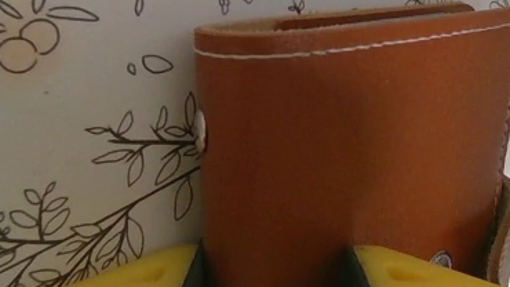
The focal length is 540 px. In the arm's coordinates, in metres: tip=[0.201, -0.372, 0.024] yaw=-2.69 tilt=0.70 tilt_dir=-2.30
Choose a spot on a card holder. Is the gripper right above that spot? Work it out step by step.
Card holder: pixel (359, 142)
Going straight down, the gripper lands at: (276, 270)
Gap right in the picture: about 0.010 m
Gap up in the picture: about 0.024 m
Picture right, in the arm's axes = (cos(yaw), sin(yaw)) = (cos(-2.69), sin(-2.69)) = (-0.900, -0.436)
Picture up, in the arm's axes = (-sin(yaw), cos(yaw)) = (0.436, -0.900)
Move = gap right * picture right + gap up * picture up = 0.010 * (-0.900, -0.436) + 0.024 * (0.436, -0.900) = (0.001, -0.026) m
New position = tip + move = (0.201, -0.372) + (0.001, -0.026) = (0.202, -0.398) m
Length of the move = sqrt(0.001^2 + (-0.026)^2) = 0.026 m
Lined up (within 0.02 m)? 0.026 >= 0.02, so no
